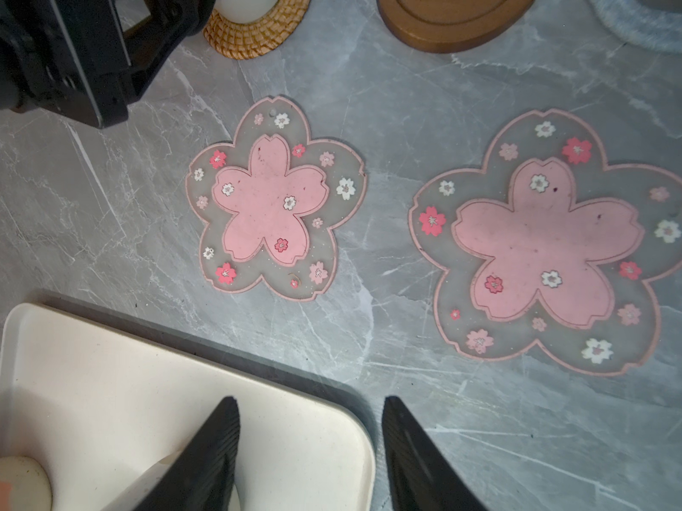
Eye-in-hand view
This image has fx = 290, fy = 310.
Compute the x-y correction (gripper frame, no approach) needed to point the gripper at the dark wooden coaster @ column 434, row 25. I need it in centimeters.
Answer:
8.7 cm to the right, 12.5 cm up
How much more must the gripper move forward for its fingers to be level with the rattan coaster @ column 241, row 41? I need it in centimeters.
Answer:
22.4 cm
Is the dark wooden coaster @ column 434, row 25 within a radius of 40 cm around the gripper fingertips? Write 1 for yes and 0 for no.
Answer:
1
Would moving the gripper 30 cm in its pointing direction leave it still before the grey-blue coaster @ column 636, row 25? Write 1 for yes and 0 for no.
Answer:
0
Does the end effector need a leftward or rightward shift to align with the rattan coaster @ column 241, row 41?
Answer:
left
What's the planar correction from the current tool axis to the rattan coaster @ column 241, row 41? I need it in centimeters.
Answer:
5.3 cm to the left, 12.3 cm up
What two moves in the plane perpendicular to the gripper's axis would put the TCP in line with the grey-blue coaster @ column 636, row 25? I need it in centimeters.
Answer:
19.3 cm to the right, 12.0 cm up
